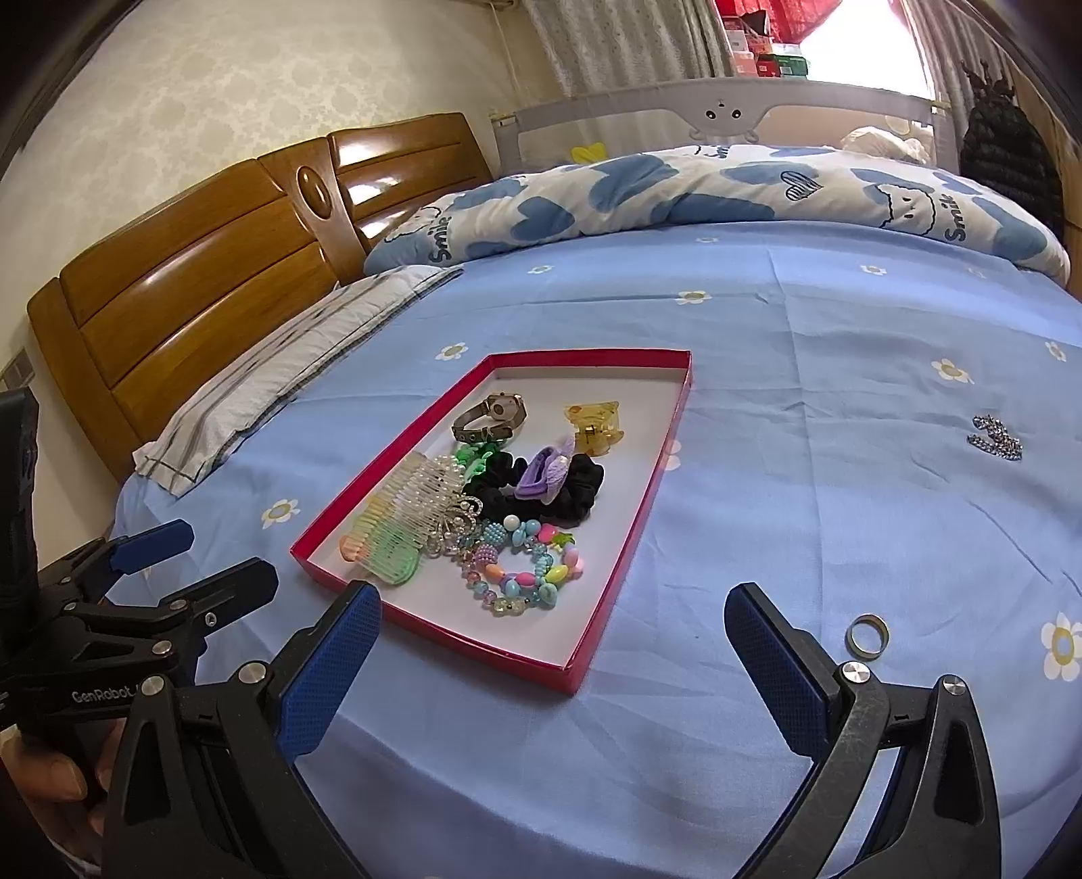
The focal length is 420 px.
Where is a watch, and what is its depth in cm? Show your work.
Location: (505, 410)
Edge pixels: (453, 421), (526, 414)
Size in pixels = sqrt((526 - 453)^2 + (421 - 414)^2) = 73 px
Actual size ≈ 6.4 cm
Distance from the camera = focal length * actual size / size in pixels = 420 * 6.4 / 73 = 36.8 cm
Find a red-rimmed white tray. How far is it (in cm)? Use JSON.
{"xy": [550, 648], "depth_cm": 18.6}
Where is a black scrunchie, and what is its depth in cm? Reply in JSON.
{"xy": [573, 505], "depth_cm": 24.1}
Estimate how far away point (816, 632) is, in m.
0.15
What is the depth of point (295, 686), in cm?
6.2
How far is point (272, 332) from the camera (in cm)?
82.4
